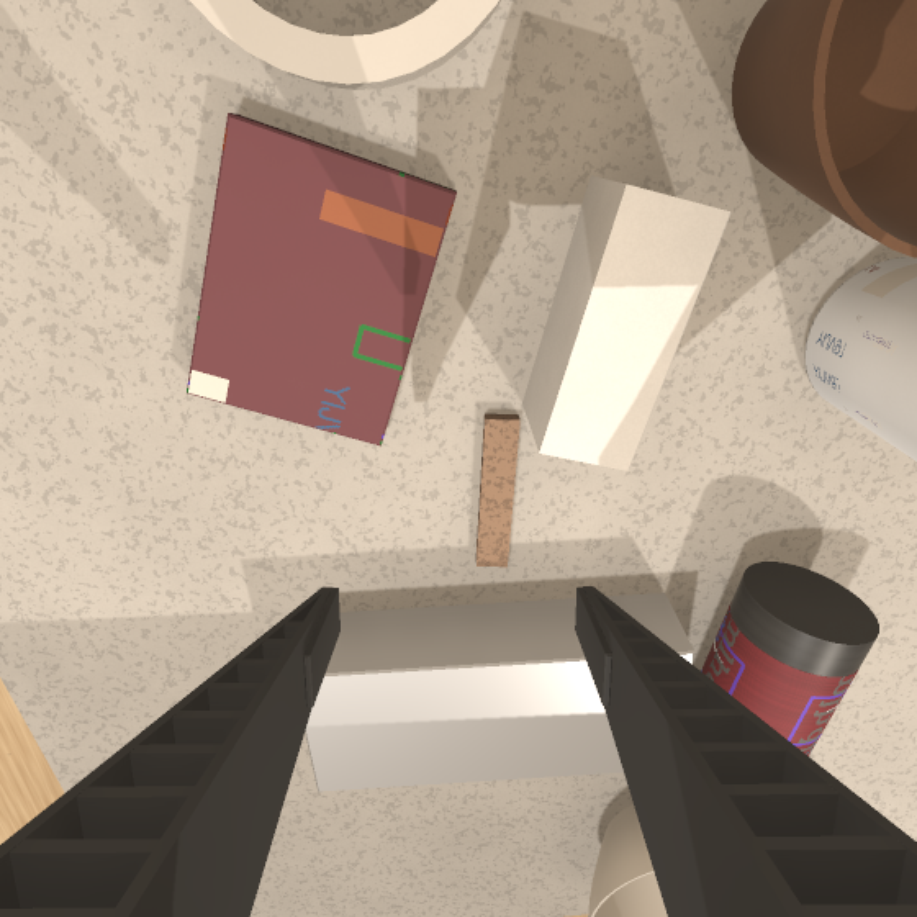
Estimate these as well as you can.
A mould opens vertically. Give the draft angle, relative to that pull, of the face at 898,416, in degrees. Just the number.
0

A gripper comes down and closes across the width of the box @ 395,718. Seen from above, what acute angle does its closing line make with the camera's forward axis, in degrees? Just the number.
3

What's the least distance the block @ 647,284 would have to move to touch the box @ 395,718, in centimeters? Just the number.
8.0

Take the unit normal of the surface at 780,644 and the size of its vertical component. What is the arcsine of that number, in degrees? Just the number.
45

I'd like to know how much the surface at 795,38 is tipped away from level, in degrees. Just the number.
80

